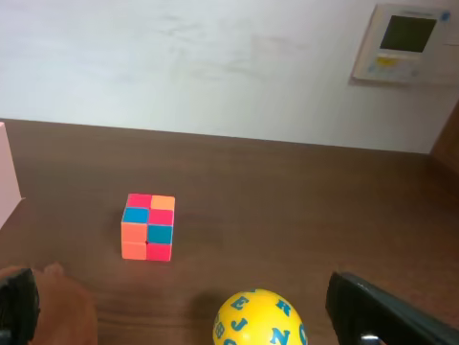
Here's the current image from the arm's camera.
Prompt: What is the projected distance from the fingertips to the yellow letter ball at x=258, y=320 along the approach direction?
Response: 75 millimeters

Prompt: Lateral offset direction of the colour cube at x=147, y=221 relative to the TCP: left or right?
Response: left

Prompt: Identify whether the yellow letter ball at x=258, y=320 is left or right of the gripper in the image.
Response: right

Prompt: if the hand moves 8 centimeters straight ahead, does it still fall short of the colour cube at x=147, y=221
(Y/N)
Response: Y

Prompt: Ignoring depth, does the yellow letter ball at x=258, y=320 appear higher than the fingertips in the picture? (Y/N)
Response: N

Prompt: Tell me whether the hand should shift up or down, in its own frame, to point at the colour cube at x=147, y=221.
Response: down

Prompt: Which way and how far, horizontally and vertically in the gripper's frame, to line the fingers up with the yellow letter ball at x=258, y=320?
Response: right: 48 millimeters and down: 105 millimeters

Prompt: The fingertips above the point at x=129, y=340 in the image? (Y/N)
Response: Y

